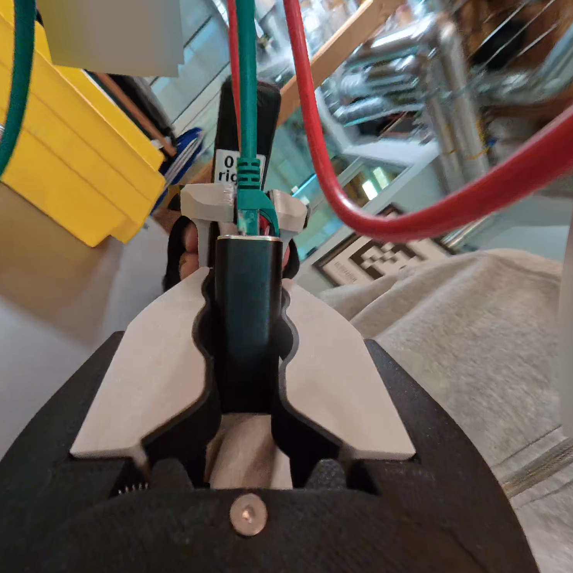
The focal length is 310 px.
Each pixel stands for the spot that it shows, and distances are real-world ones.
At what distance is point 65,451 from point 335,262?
0.85 metres

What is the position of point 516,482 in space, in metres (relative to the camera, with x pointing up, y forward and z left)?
(-0.130, 0.217, -0.149)

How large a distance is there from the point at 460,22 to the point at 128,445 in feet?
12.61

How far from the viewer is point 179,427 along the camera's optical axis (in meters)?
0.06

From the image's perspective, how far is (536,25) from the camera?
270.7cm

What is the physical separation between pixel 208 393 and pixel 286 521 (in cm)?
3.3

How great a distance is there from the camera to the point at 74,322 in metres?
0.20

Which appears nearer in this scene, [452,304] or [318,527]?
[318,527]

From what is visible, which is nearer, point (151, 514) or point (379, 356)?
point (151, 514)

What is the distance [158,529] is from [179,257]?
180 millimetres

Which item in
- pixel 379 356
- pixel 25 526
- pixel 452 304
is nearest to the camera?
pixel 25 526

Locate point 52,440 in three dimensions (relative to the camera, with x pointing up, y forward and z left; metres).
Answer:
(-0.032, 0.058, 0.049)

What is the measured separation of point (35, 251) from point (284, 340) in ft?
0.75

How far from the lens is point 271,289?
10.1 cm

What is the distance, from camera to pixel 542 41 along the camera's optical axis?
273.6cm

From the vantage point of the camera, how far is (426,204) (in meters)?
3.35

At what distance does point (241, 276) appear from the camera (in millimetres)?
99

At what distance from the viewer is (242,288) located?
9.9 cm

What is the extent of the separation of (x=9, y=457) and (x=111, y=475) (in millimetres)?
22

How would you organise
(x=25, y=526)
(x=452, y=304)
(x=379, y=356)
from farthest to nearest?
1. (x=452, y=304)
2. (x=379, y=356)
3. (x=25, y=526)

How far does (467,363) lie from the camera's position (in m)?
0.29

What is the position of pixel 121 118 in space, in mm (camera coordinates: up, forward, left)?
(223, 406, 223)
